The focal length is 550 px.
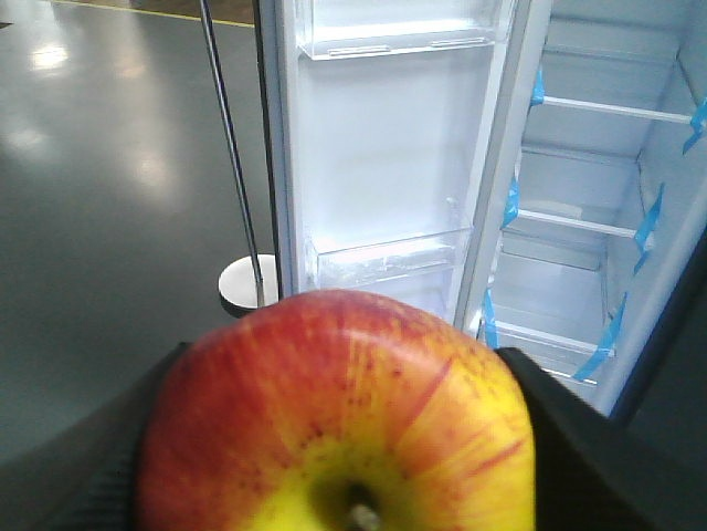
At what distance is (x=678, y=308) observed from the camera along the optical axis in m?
1.01

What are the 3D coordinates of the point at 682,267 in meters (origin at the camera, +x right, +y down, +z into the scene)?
(0.603, 0.034, 1.001)

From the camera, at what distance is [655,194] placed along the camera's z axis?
1.17m

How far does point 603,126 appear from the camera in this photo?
1349 mm

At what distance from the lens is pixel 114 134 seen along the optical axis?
111.54 inches

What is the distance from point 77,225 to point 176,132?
85.9 cm

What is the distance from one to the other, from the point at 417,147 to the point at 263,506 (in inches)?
32.00

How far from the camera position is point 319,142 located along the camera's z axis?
802 millimetres

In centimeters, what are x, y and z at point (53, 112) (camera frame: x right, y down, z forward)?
(-163.8, -74.9, 302.8)

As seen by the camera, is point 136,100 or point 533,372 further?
point 136,100

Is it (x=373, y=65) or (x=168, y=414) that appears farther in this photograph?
(x=373, y=65)

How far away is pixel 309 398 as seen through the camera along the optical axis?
3.31 inches

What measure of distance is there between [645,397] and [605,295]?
1.064ft

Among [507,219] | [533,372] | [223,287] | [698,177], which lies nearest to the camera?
[533,372]

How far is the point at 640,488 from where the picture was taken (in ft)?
0.23

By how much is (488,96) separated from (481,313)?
0.61 meters

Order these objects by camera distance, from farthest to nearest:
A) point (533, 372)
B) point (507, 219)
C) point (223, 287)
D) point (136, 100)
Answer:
1. point (136, 100)
2. point (223, 287)
3. point (507, 219)
4. point (533, 372)

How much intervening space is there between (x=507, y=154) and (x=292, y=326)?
3.066 feet

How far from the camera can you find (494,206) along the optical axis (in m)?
1.02

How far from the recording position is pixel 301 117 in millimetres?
757

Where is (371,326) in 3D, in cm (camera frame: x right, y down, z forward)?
(0.3, 1.3, 9.0)

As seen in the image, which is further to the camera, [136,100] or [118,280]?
[136,100]

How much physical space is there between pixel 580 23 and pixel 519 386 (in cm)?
133.2
